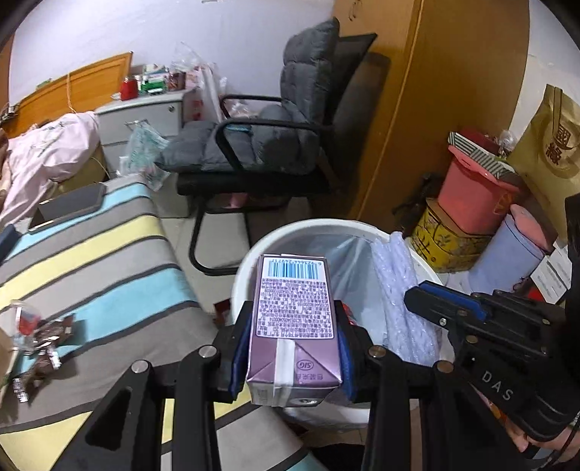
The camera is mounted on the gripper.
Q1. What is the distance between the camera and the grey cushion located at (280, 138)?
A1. Its depth is about 20.9 inches.

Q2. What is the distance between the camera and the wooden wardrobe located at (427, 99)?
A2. Its depth is about 18.4 inches.

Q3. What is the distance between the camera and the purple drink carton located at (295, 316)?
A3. Its depth is about 3.7 inches.

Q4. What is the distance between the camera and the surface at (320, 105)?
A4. Its depth is about 19.3 inches.

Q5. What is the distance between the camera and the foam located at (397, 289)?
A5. Its depth is about 6.0 inches.

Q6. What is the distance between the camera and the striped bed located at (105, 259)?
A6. Its depth is about 7.8 inches.

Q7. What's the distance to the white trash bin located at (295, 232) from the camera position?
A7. Maybe 11.0 inches.

